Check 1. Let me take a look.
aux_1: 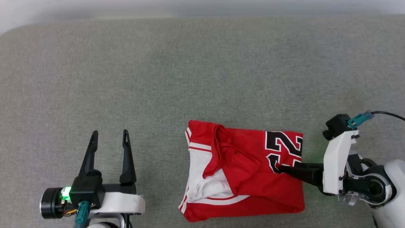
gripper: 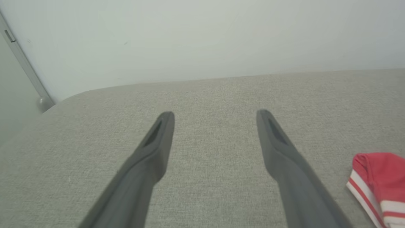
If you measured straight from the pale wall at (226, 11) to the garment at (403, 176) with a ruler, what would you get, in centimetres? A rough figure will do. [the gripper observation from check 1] My estimate is 50 cm.
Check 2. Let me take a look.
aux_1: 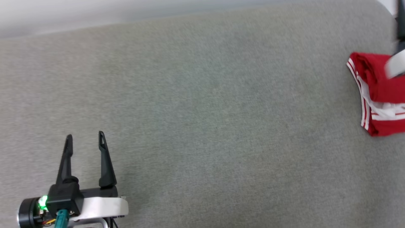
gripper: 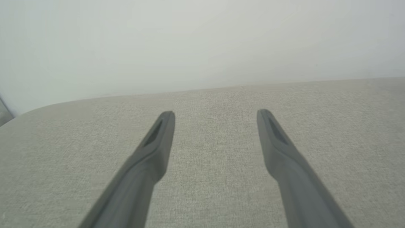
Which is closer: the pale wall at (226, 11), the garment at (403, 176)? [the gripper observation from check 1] The garment is closer.
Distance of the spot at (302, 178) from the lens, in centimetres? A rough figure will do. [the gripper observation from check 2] The depth is 6 cm.
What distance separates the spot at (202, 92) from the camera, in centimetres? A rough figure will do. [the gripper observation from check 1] About 39 cm.
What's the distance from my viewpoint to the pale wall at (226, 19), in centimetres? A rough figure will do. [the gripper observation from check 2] Approximately 50 cm.
